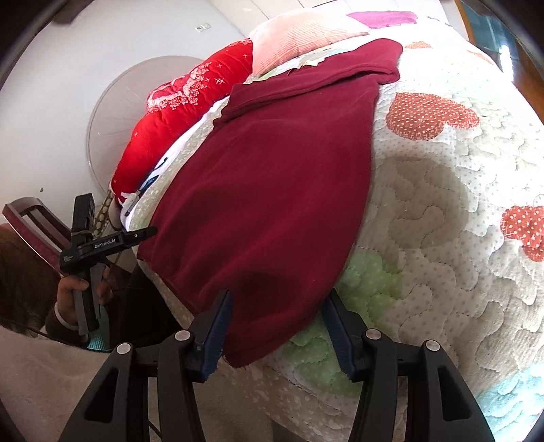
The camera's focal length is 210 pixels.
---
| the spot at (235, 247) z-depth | 6.3 in |
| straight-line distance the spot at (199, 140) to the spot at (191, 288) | 16.6 in |
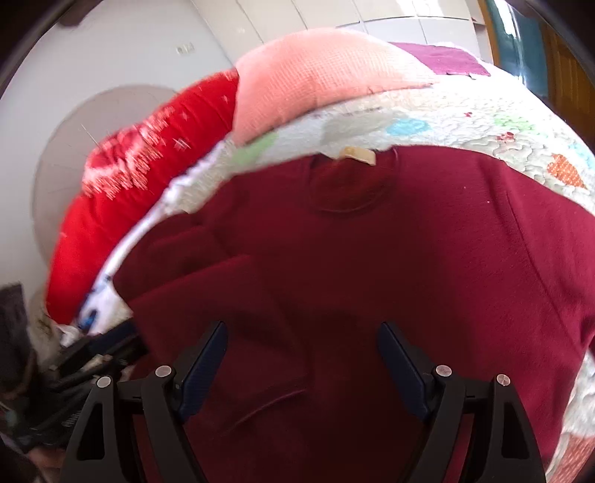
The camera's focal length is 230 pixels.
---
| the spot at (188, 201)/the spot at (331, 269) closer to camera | the spot at (331, 269) |
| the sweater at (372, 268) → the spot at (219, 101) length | 22.4 in |
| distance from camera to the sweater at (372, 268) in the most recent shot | 5.6 in |
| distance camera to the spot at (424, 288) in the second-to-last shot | 3.2 in |
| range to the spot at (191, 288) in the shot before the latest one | 6.8 in |
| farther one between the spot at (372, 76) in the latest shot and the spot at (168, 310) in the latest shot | the spot at (372, 76) in the latest shot |
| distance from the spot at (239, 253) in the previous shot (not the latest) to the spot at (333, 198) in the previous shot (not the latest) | 3.1 in |
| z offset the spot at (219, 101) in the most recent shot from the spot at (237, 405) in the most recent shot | 13.3 in |
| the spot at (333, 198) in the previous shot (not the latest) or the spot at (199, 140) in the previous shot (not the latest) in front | the spot at (333, 198) in the previous shot (not the latest) |
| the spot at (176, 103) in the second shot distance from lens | 16.5 in |
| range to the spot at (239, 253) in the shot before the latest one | 6.1 in |
